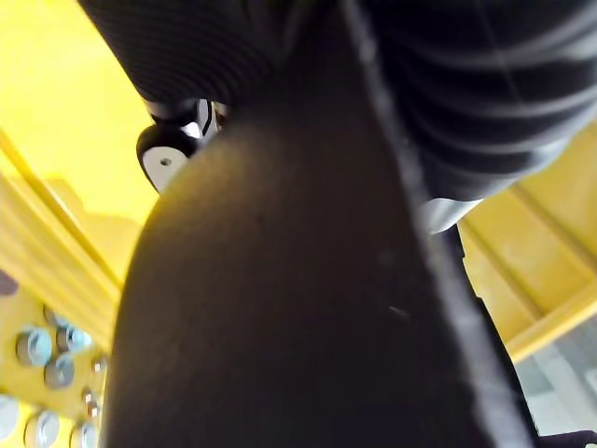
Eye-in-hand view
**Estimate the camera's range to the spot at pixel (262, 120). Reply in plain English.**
2.7in or so.

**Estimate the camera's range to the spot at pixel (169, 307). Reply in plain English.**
2.6in or so.

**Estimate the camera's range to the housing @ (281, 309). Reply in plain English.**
2.2in or so.

